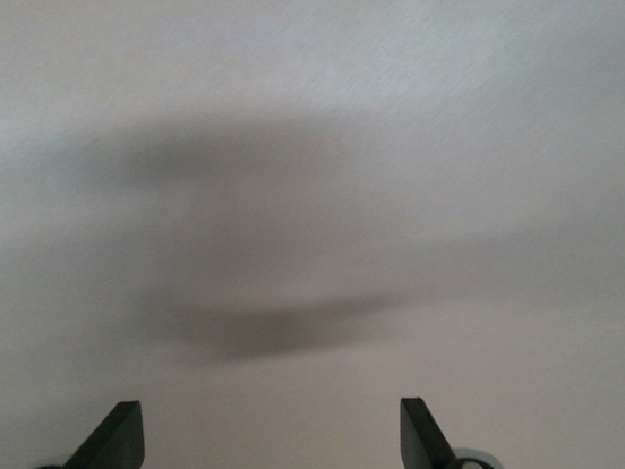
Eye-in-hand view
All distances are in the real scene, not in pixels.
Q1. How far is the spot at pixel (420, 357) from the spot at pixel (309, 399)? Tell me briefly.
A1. Just about 67 mm.

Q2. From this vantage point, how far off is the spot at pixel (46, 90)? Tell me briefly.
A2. About 203 mm from the camera.

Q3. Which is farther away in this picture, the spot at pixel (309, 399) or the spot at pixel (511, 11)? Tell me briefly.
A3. The spot at pixel (309, 399) is the farther one.

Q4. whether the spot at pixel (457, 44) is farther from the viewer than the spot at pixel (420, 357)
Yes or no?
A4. no

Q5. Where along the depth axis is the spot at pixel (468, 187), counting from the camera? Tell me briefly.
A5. Estimated at 219 mm.

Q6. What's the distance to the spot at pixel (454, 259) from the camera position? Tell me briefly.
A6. Somewhere near 229 mm.

